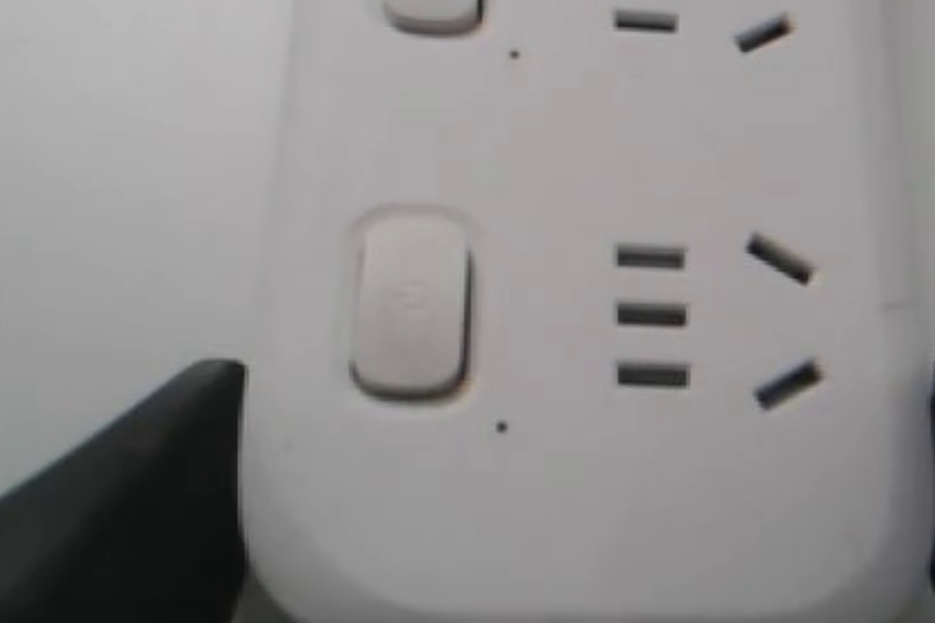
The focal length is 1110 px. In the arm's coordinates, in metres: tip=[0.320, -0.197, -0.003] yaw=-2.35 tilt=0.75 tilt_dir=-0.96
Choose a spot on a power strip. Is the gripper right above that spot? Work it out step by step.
Power strip: pixel (582, 141)
Where the gripper would land: (593, 480)
Error right in the image ≈ -0.004 m
Error up in the image ≈ 0.034 m
Image right, in the arm's axes = (cos(yaw), sin(yaw)) = (cos(-2.35), sin(-2.35)) = (-0.703, -0.711)
Image up, in the arm's axes = (-sin(yaw), cos(yaw)) = (0.711, -0.703)
Move = error right × image right + error up × image up = -0.004 × (-0.703, -0.711) + 0.034 × (0.711, -0.703) = (0.027, -0.021) m
Goal = tip + move = (0.320, -0.197) + (0.027, -0.021) = (0.347, -0.218) m
Length of the move = √(0.027² + (-0.021)²) = 0.034 m
Lined up (within 0.02 m)? 0.034 ≥ 0.02, so no
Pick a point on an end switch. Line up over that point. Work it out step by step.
End switch: pixel (415, 300)
Where the gripper would land: (593, 480)
Error right in the image ≈ -0.020 m
Error up in the image ≈ 0.015 m
Image right, in the arm's axes = (cos(yaw), sin(yaw)) = (cos(-2.35), sin(-2.35)) = (-0.703, -0.711)
Image up, in the arm's axes = (-sin(yaw), cos(yaw)) = (0.711, -0.703)
Move = error right × image right + error up × image up = -0.020 × (-0.703, -0.711) + 0.015 × (0.711, -0.703) = (0.025, 0.004) m
Goal = tip + move = (0.320, -0.197) + (0.025, 0.004) = (0.345, -0.193) m
Length of the move = √(0.025² + 0.004²) = 0.025 m
Lined up before the move (within 0.02 m)? 0.025 ≥ 0.02, so no
